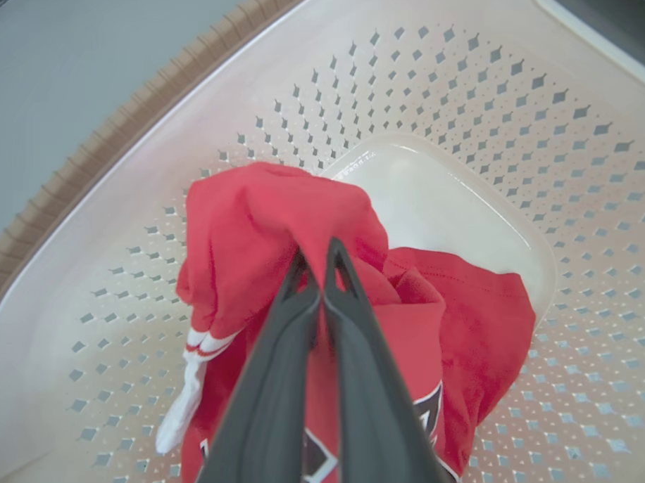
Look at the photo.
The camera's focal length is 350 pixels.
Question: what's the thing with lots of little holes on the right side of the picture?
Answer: it's the side of a plastic laundry basket.

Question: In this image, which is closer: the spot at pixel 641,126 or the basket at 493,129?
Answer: the spot at pixel 641,126

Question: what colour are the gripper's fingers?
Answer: the gripper's fingers are dark grey.

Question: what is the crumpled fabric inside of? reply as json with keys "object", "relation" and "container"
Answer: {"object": "crumpled fabric", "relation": "in", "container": "plastic basket"}

